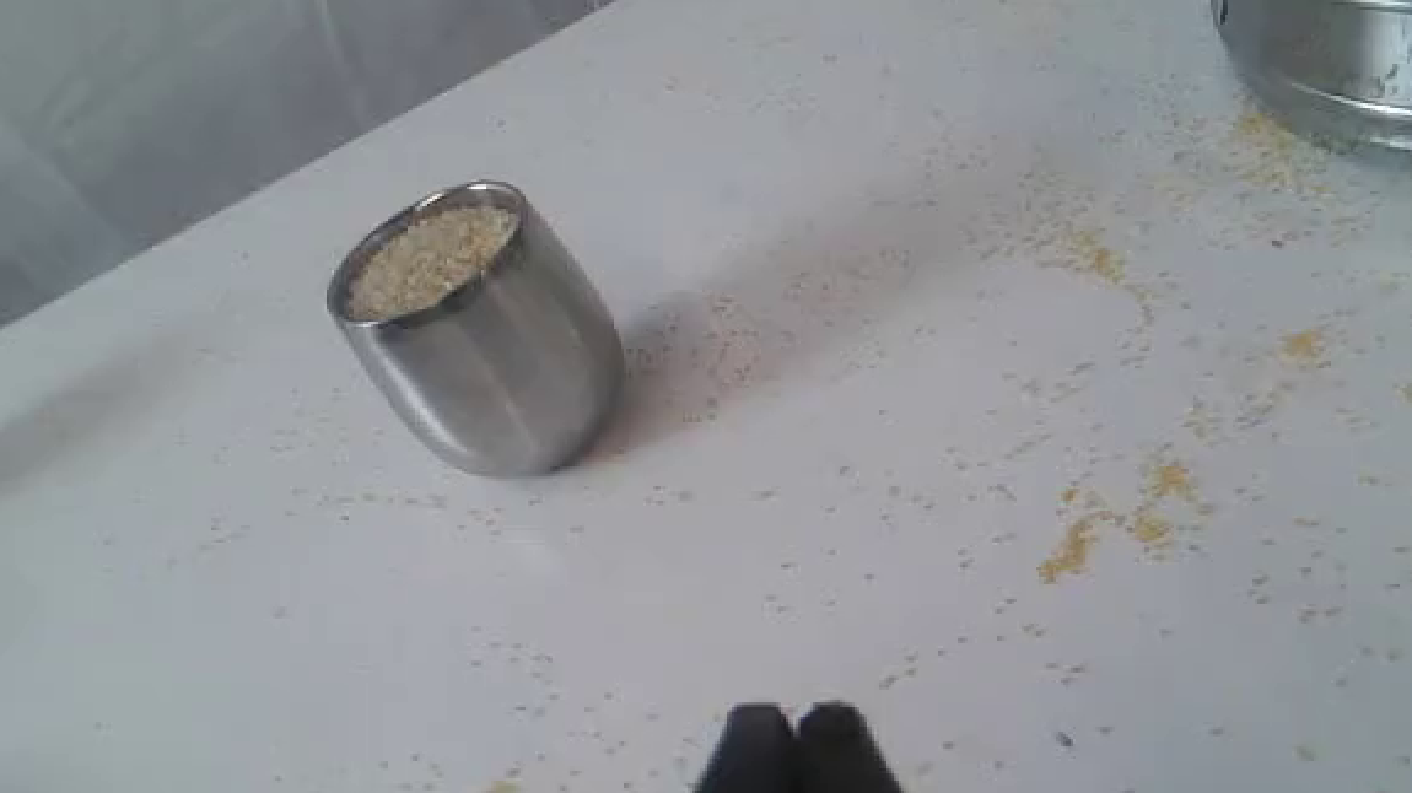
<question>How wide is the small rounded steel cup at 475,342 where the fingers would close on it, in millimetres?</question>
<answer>Somewhere near 70 mm.</answer>
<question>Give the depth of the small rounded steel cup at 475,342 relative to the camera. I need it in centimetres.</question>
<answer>Roughly 34.4 cm from the viewpoint.</answer>
